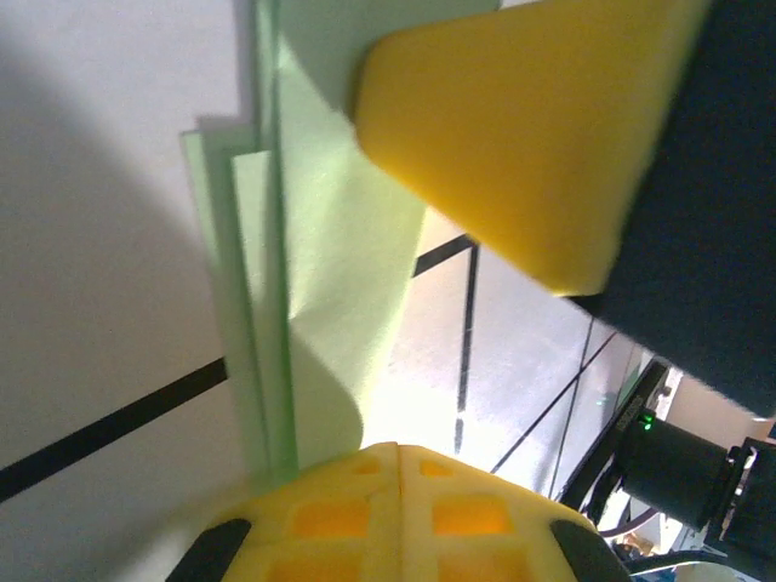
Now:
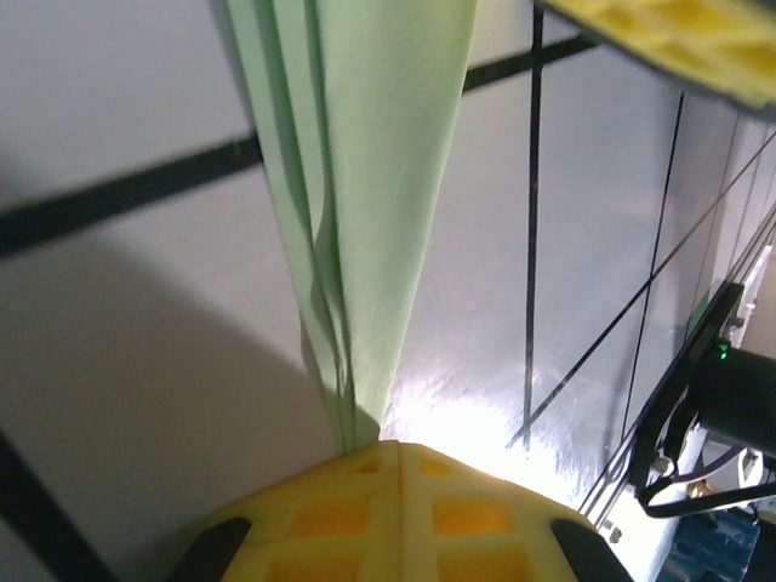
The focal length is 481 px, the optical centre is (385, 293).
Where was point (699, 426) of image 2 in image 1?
[621, 490]
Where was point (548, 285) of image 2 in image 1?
[478, 401]
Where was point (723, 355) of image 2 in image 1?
[647, 426]
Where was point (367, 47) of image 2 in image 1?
[325, 272]
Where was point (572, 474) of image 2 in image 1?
hidden
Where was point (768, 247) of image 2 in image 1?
hidden
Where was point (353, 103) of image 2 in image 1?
[309, 315]
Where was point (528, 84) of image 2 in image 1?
[466, 257]
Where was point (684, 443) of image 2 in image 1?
[606, 507]
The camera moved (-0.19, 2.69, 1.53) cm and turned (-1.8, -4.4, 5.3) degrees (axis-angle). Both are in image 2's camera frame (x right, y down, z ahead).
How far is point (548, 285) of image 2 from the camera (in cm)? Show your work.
Same point in image 1: (478, 401)
Lens distortion: small
Corrected for the turn = (478, 401) rotated by (1.8, 4.4, -5.3) degrees = (525, 376)
Parallax in y = 376 - 285 = 91 px
Pixels from centre = 376 - 293 = 83 px
Depth = (focal length * move down - pixels from centre * move ahead) / parallax = (481 * 2.69 - 83 * 1.53) / 91 = (1293.89 - 126.99) / 91 = 1166.9 / 91 = 12.8 cm
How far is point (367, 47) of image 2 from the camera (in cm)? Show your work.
Same point in image 1: (325, 272)
Lens distortion: small
Corrected for the turn = (325, 272) rotated by (1.8, 4.4, -5.3) degrees = (360, 261)
Parallax in y = 261 - 47 = 214 px
Pixels from centre = 261 - 293 = -32 px
Depth = (focal length * move down - pixels from centre * move ahead) / parallax = (481 * 2.69 - (-32) * 1.53) / 214 = (1293.89 - (-48.96)) / 214 = 1342.85 / 214 = 6.3 cm
